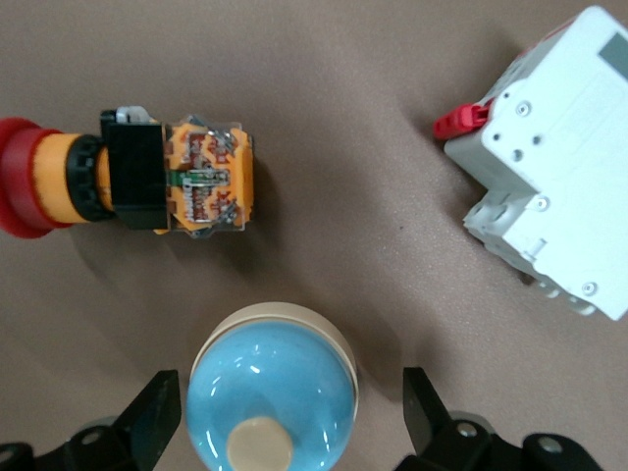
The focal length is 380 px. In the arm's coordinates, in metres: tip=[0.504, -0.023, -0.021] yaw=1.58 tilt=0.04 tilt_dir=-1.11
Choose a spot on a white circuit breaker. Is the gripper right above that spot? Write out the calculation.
White circuit breaker: at (544, 141)
Spot straight below the gripper: (291, 375)
Error right in the image ≈ 0.075 m
Error up in the image ≈ 0.092 m
Image right, in the arm's axes = (cos(yaw), sin(yaw)) = (cos(1.58), sin(1.58)) = (-0.009, 1.000)
Image up, in the arm's axes = (-sin(yaw), cos(yaw)) = (-1.000, -0.009)
Move = error right × image right + error up × image up = 0.075 × (-0.009, 1.000) + 0.092 × (-1.000, -0.009) = (-0.093, 0.074) m
New position = tip + move = (0.504, -0.023) + (-0.093, 0.074) = (0.411, 0.051) m
Distance to move = √((-0.093)² + 0.074²) = 0.119 m
Lined up (within 0.02 m)? 0.119 ≥ 0.02, so no
